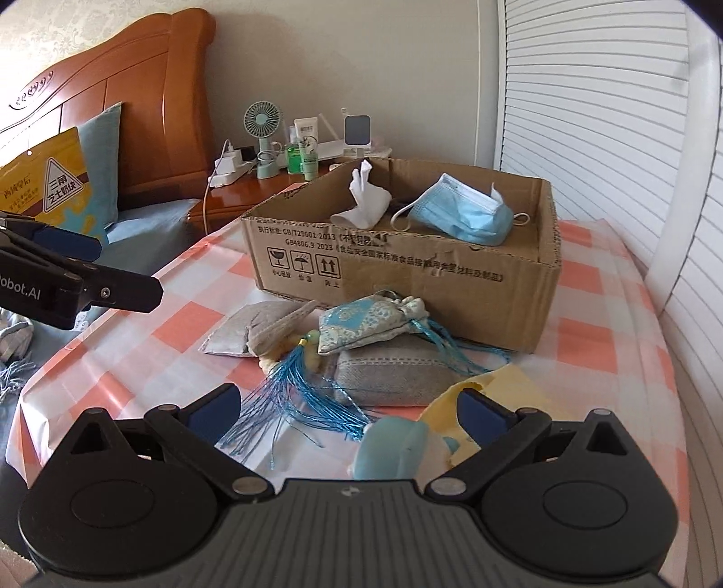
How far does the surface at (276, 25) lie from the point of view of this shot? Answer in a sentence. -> The distance between the lens and the surface at (276, 25) is 72.5cm.
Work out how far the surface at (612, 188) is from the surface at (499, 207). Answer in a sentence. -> The Euclidean distance from the surface at (612, 188) to the surface at (499, 207) measures 31.1cm.
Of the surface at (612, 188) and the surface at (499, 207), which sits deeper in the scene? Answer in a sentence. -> In terms of distance to the camera, between the surface at (612, 188) and the surface at (499, 207) the larger belongs to the surface at (612, 188).
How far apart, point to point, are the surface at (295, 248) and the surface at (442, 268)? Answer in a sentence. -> The segment joining the surface at (295, 248) and the surface at (442, 268) has a length of 11.7cm.
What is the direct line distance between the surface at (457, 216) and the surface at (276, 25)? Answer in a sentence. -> The surface at (276, 25) lies at a distance from the surface at (457, 216) of about 91.8cm.
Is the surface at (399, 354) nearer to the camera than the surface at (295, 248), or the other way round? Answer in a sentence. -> Between the surface at (295, 248) and the surface at (399, 354), the one closer to the camera is the surface at (399, 354).
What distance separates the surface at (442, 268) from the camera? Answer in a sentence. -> From the lens, the surface at (442, 268) is about 21.6cm away.
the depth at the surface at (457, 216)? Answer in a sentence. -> The distance from the camera to the surface at (457, 216) is 33.3cm.
